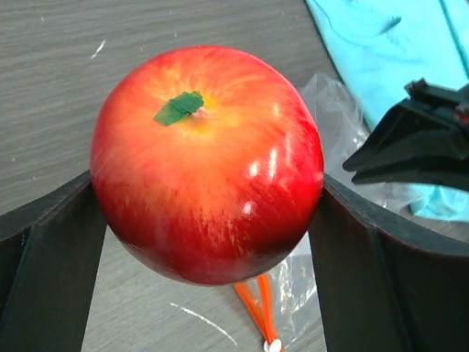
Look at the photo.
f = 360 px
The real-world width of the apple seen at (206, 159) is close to 7 cm.
